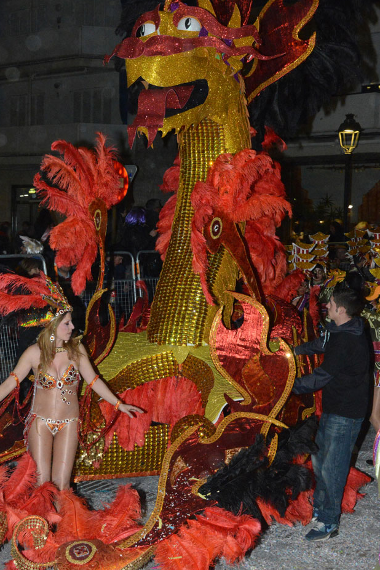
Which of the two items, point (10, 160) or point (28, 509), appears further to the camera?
point (10, 160)

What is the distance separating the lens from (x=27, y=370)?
3.63 m

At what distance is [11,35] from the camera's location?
21.6 meters

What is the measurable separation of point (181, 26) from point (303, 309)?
1.93 metres

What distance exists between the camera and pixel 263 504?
3258 millimetres

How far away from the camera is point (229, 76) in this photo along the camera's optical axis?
3788mm

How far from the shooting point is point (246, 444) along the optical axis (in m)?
3.39

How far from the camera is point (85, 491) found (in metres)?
4.25

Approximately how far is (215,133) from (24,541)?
7.75 ft

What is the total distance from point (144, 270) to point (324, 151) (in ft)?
35.8

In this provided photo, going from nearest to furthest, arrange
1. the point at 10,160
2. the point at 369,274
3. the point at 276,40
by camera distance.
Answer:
the point at 276,40 < the point at 369,274 < the point at 10,160

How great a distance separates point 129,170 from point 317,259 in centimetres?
225

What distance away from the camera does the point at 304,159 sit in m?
18.4

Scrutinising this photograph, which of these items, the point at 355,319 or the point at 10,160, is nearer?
the point at 355,319

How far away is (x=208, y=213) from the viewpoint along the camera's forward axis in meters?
3.52

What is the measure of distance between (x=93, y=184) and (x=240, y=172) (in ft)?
2.75

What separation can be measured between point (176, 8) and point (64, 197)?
1.18 metres

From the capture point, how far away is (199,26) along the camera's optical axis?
361 cm

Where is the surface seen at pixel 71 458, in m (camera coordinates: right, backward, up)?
(-0.64, -3.62, -0.94)

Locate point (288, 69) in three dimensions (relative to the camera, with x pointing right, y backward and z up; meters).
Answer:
(0.58, -3.99, 1.28)

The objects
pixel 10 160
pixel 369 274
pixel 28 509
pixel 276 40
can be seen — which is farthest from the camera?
pixel 10 160

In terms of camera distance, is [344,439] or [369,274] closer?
[344,439]

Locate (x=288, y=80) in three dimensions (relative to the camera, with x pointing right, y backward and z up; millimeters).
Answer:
(616, -4223, 1285)
